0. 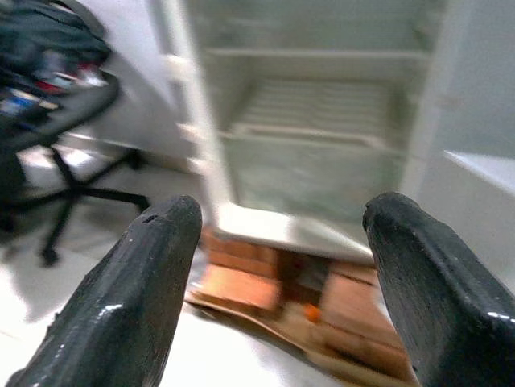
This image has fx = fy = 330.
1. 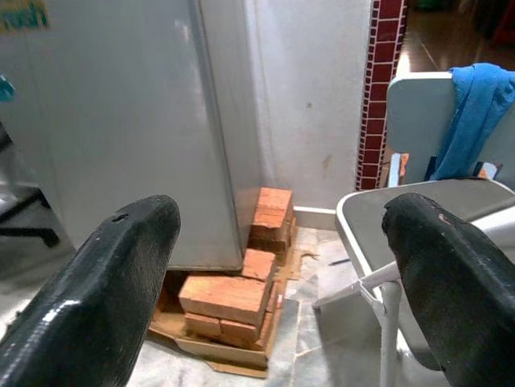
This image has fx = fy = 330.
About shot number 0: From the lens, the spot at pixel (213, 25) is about 57.2 cm away.
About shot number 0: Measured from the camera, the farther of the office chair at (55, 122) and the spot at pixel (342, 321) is the office chair at (55, 122).
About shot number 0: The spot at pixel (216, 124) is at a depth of 66.5 cm.
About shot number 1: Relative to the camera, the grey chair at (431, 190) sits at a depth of 68.4 cm.
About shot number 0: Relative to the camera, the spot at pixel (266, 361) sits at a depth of 77.9 cm.
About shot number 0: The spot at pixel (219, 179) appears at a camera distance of 73.4 cm.
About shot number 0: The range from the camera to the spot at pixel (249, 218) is 80.2 cm.
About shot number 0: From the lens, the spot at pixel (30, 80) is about 88.0 cm away.
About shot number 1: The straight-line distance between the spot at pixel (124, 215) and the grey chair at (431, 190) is 72.5 cm.
